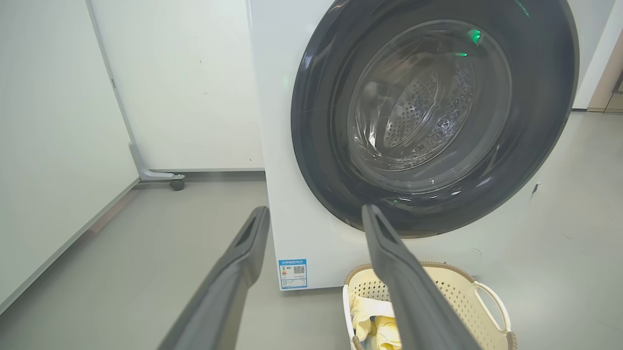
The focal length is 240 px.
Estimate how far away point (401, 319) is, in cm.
6.9
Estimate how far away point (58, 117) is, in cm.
71.0
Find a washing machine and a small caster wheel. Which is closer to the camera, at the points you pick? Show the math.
Washing machine: at (416, 89), depth ≈ 43.9 cm
Small caster wheel: at (176, 185), depth ≈ 116.1 cm
Comparison: 43.9 < 116.1
Closer: washing machine
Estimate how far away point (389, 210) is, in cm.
48.7
